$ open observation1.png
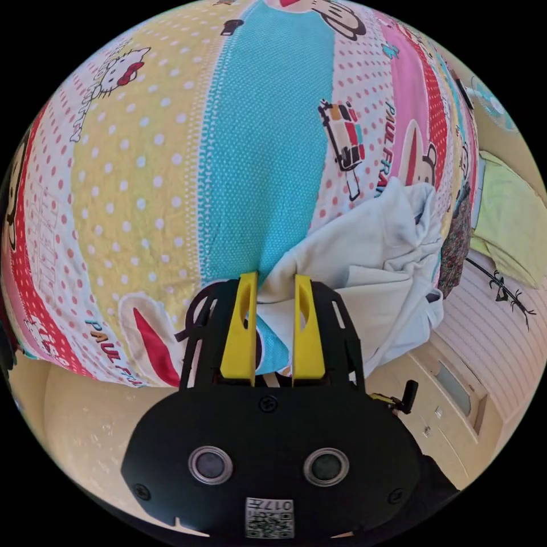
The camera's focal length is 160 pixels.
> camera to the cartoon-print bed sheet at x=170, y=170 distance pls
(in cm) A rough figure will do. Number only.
6
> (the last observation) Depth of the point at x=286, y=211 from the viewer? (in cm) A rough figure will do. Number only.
10
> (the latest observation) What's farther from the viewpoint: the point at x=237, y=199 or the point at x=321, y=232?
point at x=321, y=232
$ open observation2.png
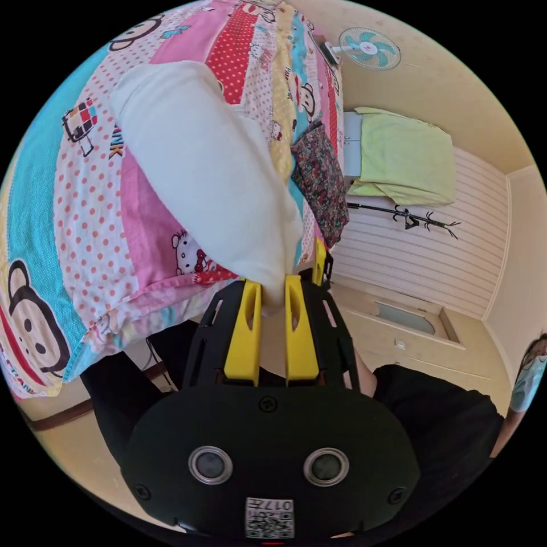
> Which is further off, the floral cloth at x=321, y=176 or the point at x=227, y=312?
floral cloth at x=321, y=176
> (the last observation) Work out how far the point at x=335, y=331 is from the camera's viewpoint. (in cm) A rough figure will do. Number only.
8
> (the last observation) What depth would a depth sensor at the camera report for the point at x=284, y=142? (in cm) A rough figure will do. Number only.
35
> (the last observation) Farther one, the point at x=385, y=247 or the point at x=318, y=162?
point at x=385, y=247
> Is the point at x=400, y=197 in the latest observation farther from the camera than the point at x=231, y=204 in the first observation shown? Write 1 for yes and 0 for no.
1
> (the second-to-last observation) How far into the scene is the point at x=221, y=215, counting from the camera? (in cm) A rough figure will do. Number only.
9
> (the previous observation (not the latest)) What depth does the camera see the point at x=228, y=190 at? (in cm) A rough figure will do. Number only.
8
